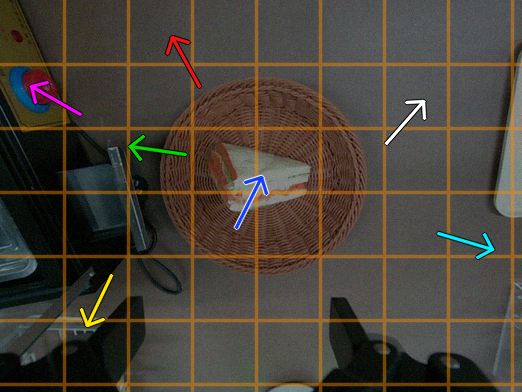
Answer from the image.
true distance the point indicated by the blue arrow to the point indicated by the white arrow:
26.8cm
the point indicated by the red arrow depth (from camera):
43.6cm
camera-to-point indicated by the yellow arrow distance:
62.6cm
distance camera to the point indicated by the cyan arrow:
53.7cm
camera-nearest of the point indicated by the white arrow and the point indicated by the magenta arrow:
the point indicated by the magenta arrow
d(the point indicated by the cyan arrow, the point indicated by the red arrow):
61.1cm
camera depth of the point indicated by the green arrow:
49.5cm
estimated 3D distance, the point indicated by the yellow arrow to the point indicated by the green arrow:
38.5cm
